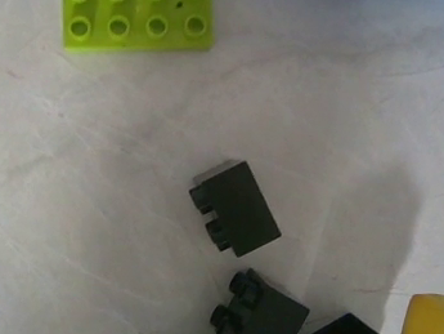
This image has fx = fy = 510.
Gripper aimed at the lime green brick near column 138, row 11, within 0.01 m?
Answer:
no
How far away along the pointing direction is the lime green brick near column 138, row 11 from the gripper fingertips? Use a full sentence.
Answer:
In the pointing direction, the distance still to close between the jaws and the lime green brick near column 138, row 11 is 5.8 in.
